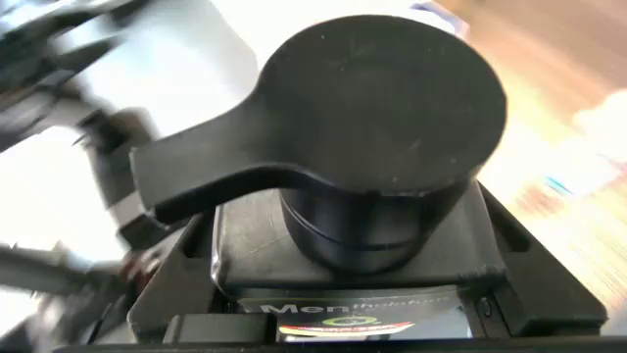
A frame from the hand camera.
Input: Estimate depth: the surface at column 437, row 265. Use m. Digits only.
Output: 0.072
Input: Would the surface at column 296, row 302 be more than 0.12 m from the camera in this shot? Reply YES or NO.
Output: NO
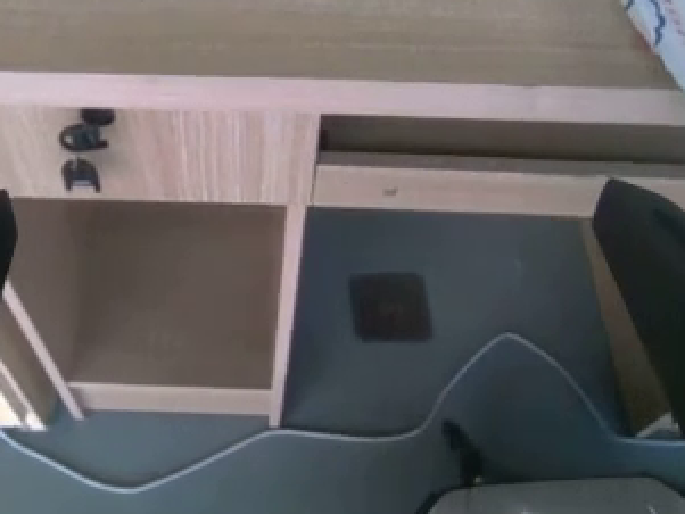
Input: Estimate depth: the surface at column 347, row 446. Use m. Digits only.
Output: 1.066
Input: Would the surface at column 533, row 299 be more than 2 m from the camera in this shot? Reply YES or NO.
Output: NO
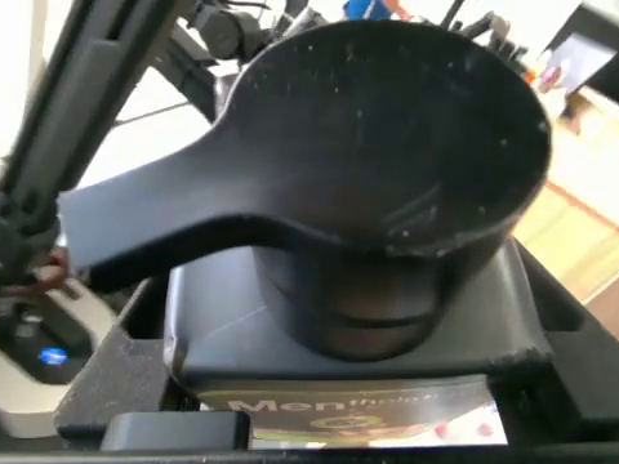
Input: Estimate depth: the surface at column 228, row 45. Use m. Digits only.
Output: 0.521
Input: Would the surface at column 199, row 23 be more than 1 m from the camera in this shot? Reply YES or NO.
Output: NO
